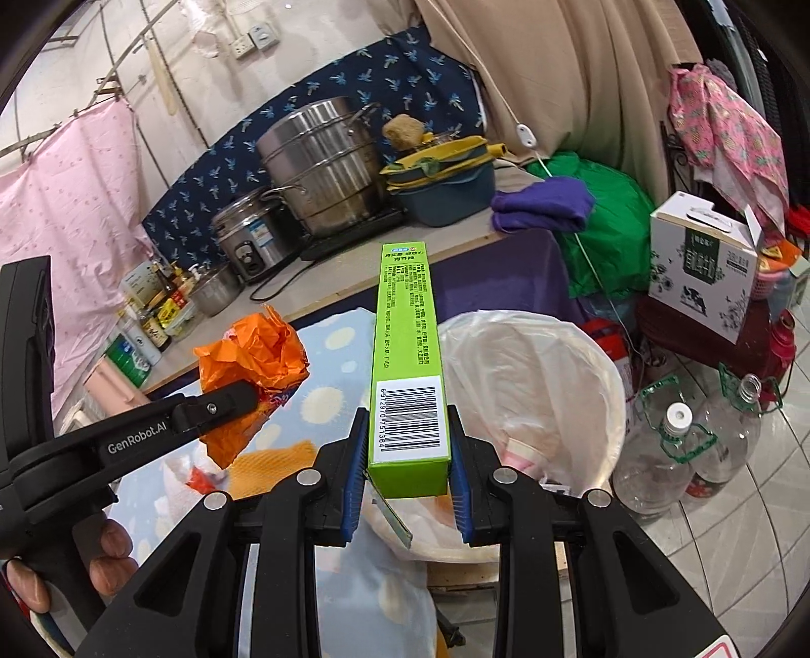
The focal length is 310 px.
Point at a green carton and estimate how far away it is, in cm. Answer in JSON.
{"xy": [409, 446], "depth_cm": 9.6}
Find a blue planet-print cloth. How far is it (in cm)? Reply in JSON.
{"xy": [375, 604], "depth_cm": 18.6}
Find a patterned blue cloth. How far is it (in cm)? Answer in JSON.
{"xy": [400, 74], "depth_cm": 71.0}
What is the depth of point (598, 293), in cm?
65.0
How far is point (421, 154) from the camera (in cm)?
64.9
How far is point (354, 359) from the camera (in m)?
0.438
